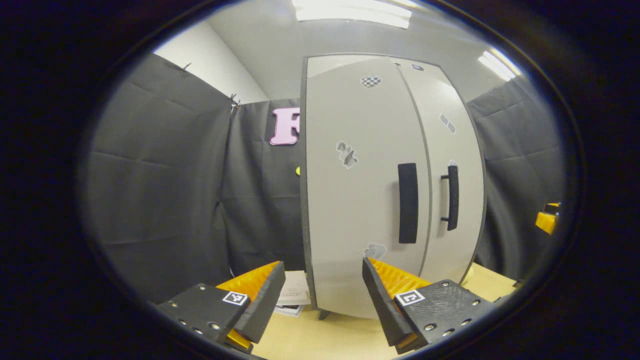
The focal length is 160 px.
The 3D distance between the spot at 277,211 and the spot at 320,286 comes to 696 millimeters.
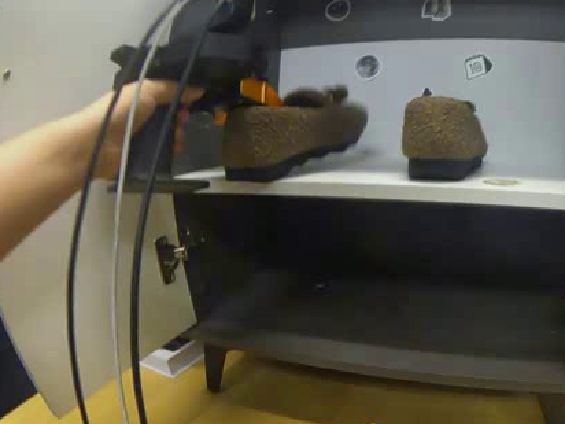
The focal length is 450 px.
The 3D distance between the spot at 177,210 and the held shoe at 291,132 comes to 191 millimeters.
